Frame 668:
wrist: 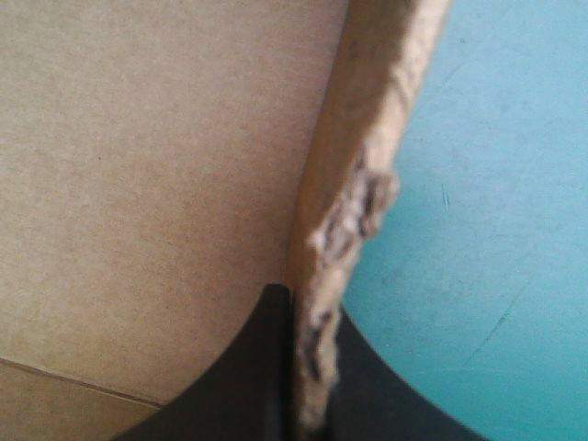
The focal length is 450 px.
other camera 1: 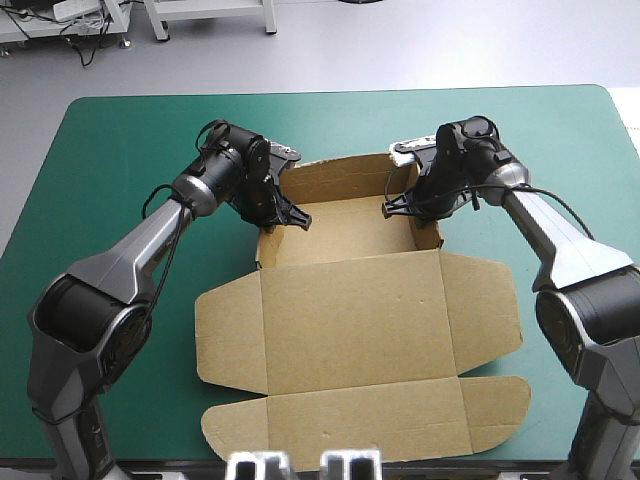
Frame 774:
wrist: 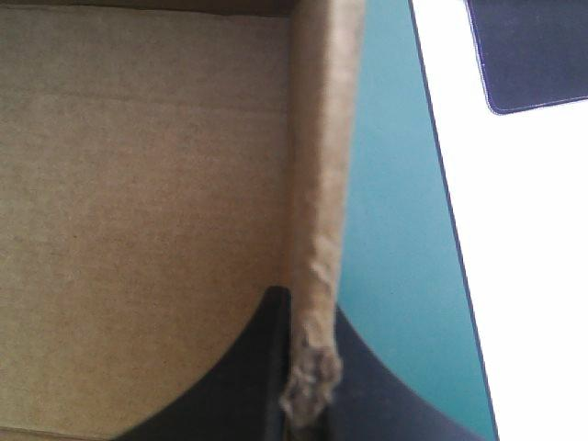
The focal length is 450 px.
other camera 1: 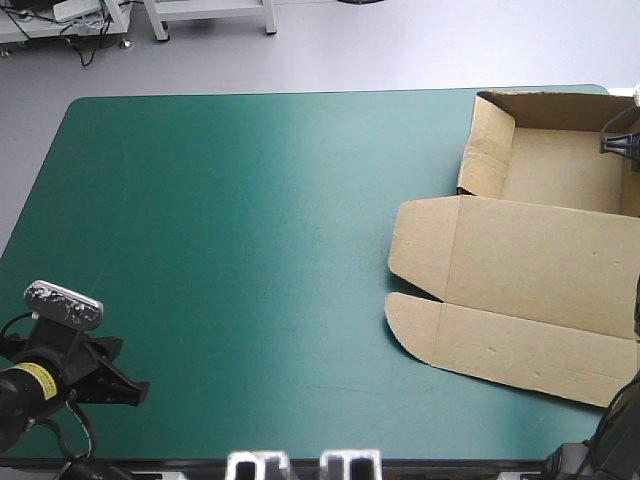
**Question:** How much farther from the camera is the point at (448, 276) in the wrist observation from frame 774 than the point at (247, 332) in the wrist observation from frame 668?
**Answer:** 14.7 cm.

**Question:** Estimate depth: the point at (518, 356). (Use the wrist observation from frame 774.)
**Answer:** 23.8 cm.

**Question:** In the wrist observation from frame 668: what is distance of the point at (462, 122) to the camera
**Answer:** 15.7 cm.

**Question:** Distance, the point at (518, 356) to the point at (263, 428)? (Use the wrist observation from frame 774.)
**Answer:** 22.1 cm.

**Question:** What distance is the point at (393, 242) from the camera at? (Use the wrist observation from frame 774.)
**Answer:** 23.9 cm.

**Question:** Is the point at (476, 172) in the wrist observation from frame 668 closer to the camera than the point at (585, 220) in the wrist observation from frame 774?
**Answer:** Yes.

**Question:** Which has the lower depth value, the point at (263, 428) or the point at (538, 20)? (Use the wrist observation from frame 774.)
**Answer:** The point at (263, 428).

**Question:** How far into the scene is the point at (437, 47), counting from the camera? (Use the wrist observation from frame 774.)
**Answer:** 24.8 cm.

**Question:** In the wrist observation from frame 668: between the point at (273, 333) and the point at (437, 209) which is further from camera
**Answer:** The point at (437, 209).

